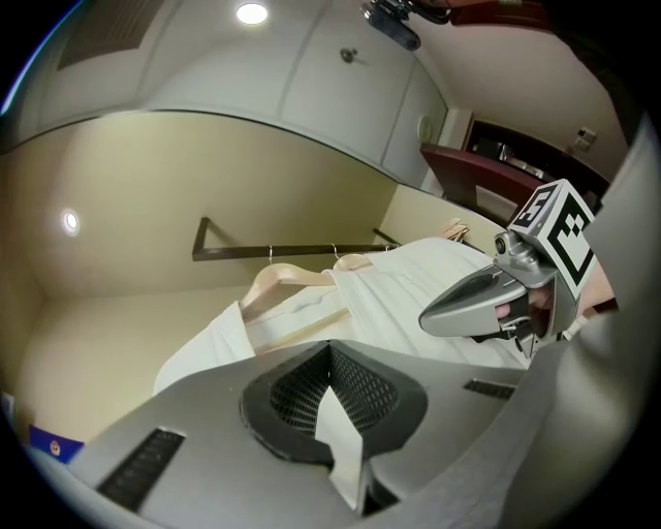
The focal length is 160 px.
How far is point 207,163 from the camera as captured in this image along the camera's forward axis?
0.308 meters

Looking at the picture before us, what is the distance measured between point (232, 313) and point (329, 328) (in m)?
0.144

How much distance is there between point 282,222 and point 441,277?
1.660ft

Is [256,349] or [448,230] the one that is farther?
[448,230]

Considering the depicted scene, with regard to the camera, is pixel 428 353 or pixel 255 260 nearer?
pixel 428 353

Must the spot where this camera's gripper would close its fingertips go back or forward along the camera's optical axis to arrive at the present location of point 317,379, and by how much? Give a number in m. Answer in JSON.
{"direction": "back", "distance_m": 0.022}

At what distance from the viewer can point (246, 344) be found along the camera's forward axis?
0.531 feet

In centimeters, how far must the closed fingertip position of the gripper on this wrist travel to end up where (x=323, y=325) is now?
12.6

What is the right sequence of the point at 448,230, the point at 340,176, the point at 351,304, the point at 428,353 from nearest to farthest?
the point at 428,353
the point at 351,304
the point at 448,230
the point at 340,176

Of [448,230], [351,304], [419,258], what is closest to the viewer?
[351,304]

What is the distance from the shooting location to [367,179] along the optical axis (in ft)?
2.021

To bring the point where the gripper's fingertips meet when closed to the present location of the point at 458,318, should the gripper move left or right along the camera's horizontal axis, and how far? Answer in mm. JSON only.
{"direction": "right", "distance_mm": 106}

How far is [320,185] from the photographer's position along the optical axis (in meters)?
0.529

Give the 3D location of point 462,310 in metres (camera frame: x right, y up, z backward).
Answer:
(0.115, -0.041, -0.108)

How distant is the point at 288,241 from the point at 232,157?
0.343 meters

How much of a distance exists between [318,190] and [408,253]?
14.95 inches

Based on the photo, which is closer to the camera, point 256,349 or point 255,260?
point 256,349

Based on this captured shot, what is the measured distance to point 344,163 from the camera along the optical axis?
20.49 inches

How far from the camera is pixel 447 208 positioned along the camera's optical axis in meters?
0.557

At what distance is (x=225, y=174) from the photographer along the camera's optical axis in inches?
13.83

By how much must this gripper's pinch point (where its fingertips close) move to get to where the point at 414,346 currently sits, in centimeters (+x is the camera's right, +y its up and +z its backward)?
(11.0, -6.1, -7.4)

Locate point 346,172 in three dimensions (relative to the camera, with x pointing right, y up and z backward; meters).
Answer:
(0.068, 0.351, -0.547)

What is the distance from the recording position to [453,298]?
0.150 m

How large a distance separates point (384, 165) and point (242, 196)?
2.544ft

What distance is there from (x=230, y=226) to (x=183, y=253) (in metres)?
0.182

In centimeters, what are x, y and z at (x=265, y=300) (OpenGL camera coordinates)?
(-11.1, -6.5, -26.2)

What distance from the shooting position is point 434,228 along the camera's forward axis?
0.620m
